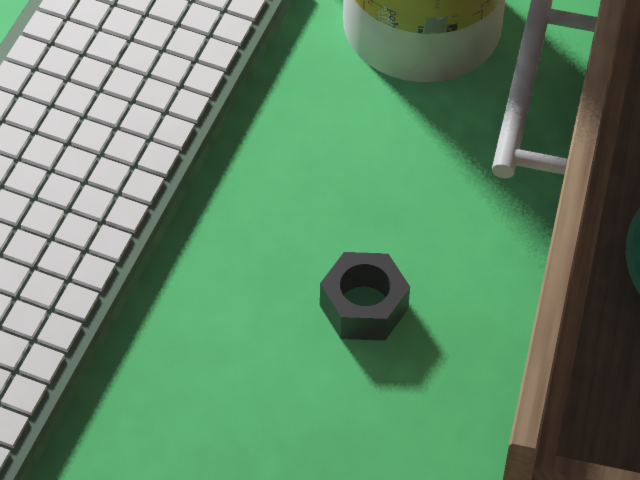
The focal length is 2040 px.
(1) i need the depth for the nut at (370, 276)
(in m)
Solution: Depth: 1.019 m.
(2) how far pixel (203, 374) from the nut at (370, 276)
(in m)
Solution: Just about 0.097 m.
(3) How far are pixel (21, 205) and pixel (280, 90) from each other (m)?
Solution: About 0.159 m apart.
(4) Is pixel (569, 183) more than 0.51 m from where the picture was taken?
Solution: Yes.
